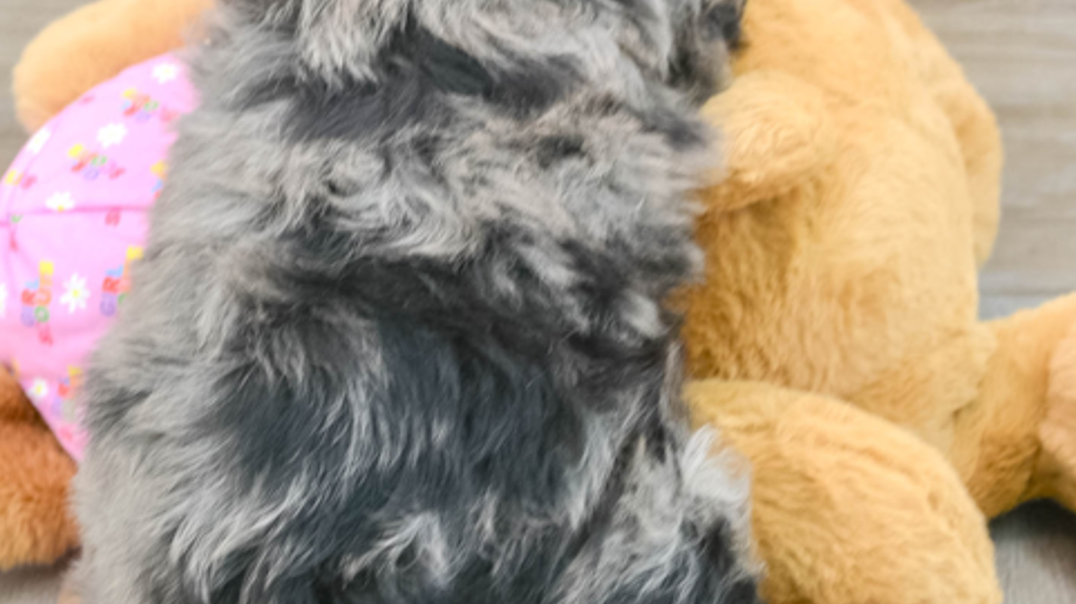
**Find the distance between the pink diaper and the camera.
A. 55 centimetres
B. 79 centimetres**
A.

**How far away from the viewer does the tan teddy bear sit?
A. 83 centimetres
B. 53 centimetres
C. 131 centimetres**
B.

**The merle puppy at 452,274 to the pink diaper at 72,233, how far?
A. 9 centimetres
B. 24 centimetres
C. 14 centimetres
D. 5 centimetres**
C.

